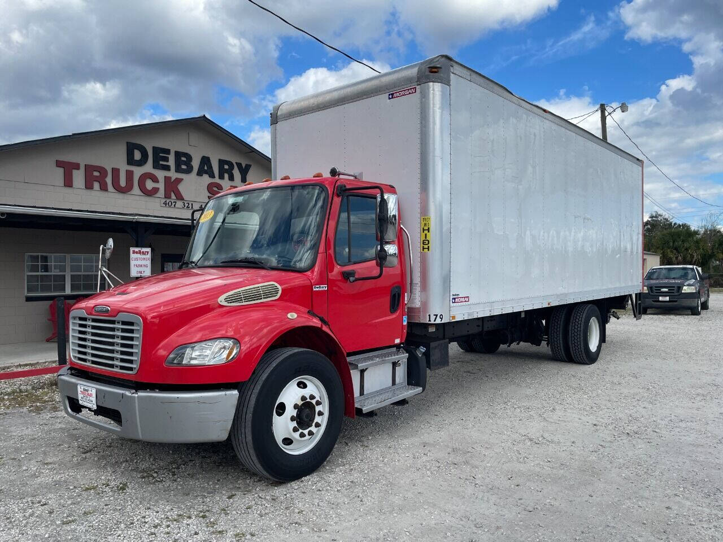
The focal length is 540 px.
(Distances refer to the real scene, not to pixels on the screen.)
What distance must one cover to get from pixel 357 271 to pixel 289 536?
2322 millimetres

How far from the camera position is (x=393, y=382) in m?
5.49

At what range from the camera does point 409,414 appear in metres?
6.23

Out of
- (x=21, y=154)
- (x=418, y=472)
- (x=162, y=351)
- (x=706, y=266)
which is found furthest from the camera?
(x=706, y=266)

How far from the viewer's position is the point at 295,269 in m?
4.65

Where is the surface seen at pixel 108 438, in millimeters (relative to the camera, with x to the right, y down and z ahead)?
(-2504, 1661, 5383)

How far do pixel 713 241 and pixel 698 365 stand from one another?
41157mm

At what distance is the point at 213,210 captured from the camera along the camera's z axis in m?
5.54

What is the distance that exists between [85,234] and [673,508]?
46.3 ft

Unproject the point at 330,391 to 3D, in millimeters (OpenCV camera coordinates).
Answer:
(-255, 998, 4508)

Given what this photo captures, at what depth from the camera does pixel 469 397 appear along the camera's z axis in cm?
712

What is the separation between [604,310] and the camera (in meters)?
10.4

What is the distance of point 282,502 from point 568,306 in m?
6.65

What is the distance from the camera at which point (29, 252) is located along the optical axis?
43.1ft

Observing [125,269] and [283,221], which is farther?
[125,269]

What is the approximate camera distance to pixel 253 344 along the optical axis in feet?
13.0

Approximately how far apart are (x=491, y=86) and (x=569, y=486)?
4436 mm

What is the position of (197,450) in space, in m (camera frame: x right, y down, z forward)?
(-1.52, 1.66, 5.04)

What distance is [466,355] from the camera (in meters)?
10.3

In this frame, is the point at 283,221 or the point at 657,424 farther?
the point at 657,424

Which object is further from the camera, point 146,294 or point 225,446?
point 225,446

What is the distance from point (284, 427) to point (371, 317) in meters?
1.44

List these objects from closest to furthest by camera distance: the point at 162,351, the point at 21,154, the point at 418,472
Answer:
the point at 162,351 < the point at 418,472 < the point at 21,154
